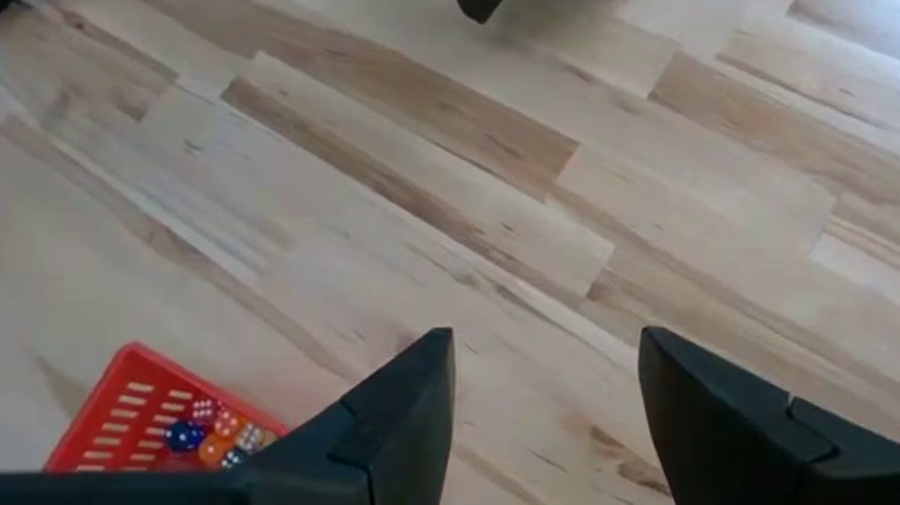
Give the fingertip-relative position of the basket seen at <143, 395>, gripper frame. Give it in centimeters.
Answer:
left 19.3, down 11.1 and forward 14.1
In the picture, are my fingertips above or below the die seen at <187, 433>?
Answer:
Above.
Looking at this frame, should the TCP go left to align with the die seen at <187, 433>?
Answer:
Yes.
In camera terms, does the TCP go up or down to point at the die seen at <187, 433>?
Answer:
down
